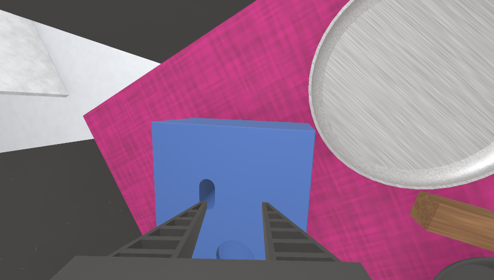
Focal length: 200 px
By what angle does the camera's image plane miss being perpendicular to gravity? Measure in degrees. 16
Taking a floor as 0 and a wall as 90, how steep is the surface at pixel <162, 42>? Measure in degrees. 90
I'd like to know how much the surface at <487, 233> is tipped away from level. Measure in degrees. 0
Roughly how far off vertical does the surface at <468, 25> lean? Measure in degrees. 90
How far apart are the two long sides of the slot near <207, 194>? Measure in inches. 0.6
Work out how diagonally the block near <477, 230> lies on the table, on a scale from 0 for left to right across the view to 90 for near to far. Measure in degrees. 13
